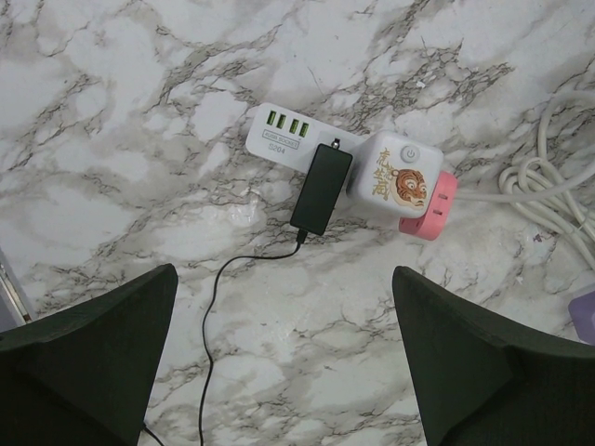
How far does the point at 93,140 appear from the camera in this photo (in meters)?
0.365

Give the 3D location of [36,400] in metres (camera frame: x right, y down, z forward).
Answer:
(-0.052, 0.034, 0.070)

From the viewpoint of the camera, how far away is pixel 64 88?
35.9 centimetres

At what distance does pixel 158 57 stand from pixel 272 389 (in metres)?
0.362

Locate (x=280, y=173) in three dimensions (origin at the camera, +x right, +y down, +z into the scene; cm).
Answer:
(-2.0, -5.4, 36.6)

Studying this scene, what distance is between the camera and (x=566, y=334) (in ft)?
1.251

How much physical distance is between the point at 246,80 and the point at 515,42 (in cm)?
26.4

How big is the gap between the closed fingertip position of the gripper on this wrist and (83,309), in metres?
0.074

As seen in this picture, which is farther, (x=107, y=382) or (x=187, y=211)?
(x=187, y=211)

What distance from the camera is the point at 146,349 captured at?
11.9 cm

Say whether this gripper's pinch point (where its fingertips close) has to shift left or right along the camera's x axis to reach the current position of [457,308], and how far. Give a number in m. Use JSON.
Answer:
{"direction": "right", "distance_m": 0.049}

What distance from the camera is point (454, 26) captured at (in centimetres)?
34.9

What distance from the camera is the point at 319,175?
292 mm

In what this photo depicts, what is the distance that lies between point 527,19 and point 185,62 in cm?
33.4

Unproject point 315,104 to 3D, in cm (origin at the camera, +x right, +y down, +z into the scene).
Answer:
(1.5, -12.1, 35.8)

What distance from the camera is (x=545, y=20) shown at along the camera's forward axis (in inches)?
13.67

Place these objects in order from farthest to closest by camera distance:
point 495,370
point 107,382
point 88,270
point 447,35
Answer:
point 88,270 > point 447,35 > point 107,382 > point 495,370

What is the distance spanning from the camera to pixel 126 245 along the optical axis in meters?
0.376

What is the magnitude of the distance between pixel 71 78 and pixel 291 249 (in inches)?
10.95

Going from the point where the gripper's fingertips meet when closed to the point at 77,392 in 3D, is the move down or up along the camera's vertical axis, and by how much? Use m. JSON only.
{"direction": "down", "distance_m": 0.019}

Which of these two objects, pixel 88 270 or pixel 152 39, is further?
pixel 88 270

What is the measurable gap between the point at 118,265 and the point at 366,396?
298mm

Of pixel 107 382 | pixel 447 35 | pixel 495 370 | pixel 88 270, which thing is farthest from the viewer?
pixel 88 270

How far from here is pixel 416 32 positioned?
0.350 metres

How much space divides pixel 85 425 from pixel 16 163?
386 mm

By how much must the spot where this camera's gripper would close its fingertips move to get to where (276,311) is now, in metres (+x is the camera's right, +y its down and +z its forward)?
(-0.018, 0.069, 0.233)

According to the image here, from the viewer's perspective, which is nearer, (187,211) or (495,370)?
(495,370)
